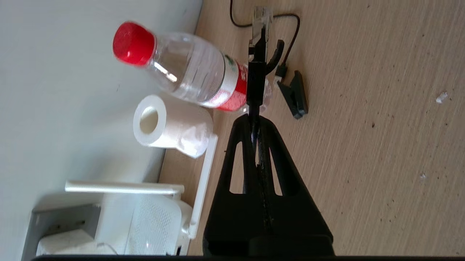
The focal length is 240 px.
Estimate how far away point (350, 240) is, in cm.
27.4
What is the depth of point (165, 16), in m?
0.414
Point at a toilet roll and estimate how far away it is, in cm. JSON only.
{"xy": [172, 123], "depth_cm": 34.0}
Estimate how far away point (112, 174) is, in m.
0.404
